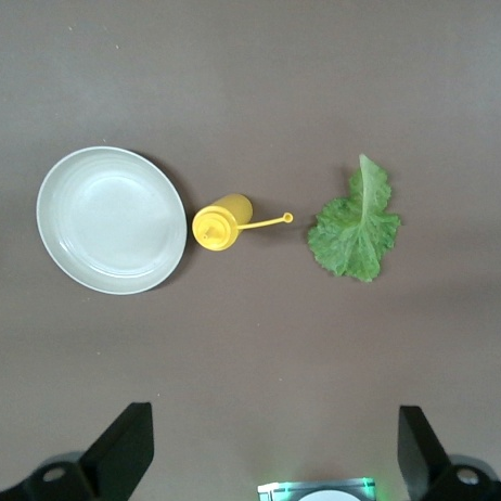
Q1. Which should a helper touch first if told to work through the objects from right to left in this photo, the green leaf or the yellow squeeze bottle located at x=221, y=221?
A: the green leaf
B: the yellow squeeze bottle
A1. A: the green leaf

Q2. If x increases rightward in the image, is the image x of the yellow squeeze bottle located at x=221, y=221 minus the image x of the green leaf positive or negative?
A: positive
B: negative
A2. B: negative

